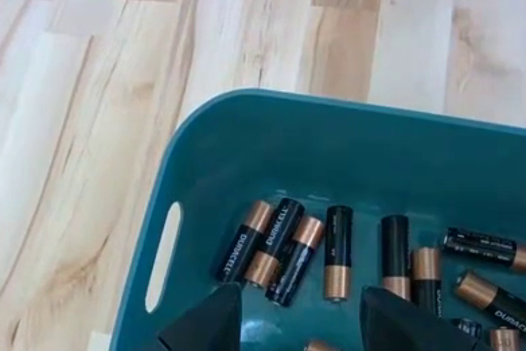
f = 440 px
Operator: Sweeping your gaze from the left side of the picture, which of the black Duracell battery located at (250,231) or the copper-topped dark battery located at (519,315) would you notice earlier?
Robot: The black Duracell battery.
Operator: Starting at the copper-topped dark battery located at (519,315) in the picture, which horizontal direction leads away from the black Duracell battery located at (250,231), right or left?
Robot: Right.
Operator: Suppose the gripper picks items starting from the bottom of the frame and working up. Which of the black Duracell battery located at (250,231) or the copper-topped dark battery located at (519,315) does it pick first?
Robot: The copper-topped dark battery.
